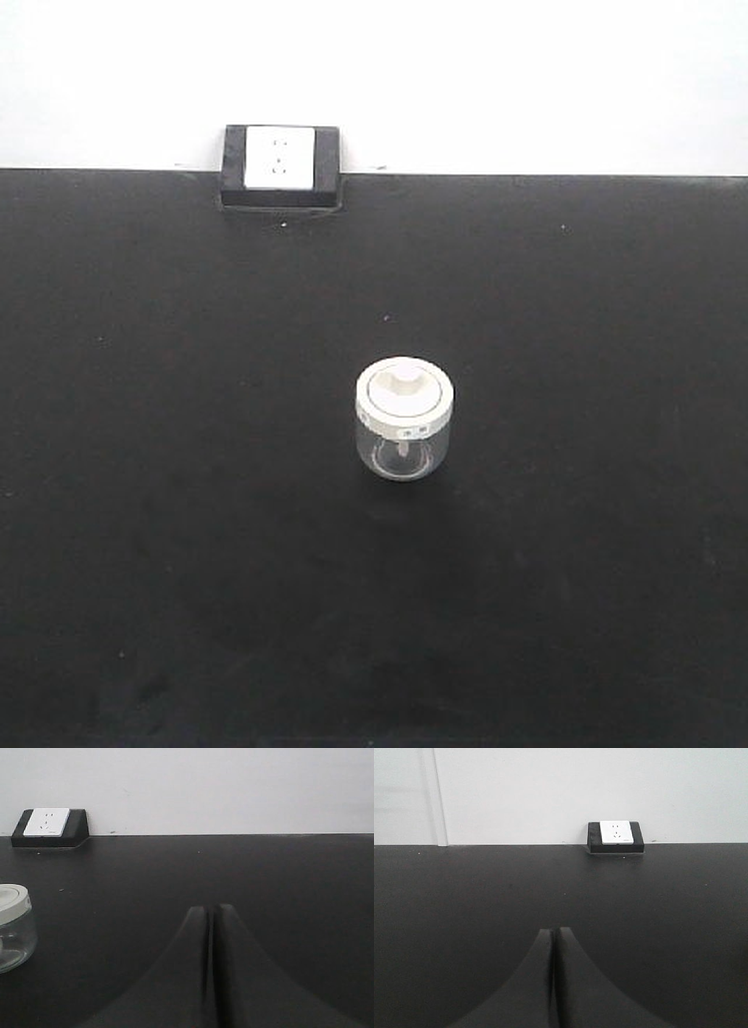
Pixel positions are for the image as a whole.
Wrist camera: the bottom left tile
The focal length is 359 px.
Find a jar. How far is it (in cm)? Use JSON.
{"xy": [1, 927], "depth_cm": 38.2}
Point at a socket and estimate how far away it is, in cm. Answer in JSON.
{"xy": [48, 826], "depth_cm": 82.8}
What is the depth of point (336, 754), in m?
0.82
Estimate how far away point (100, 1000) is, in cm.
35.9
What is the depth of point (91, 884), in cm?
62.0
